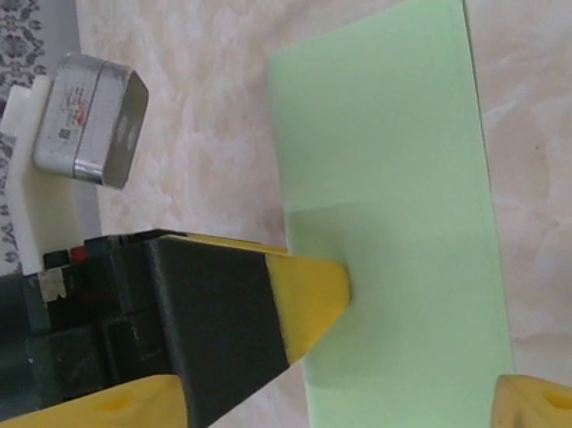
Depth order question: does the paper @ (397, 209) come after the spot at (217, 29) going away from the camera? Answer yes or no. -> no
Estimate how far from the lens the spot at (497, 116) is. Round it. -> 0.15 metres
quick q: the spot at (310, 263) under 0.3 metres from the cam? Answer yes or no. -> yes
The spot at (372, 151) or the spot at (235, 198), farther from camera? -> the spot at (235, 198)
